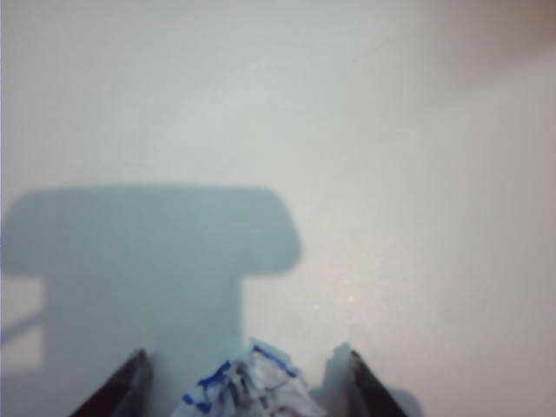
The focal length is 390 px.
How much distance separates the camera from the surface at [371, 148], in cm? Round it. Approx. 12 centimetres
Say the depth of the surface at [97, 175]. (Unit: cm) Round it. Approx. 11 centimetres
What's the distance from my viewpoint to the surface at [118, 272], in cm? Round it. Approx. 11 centimetres
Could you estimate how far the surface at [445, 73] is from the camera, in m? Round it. Approx. 0.12 metres
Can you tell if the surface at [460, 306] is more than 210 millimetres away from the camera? Nope
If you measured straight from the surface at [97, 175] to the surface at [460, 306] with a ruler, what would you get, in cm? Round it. Approx. 11 centimetres
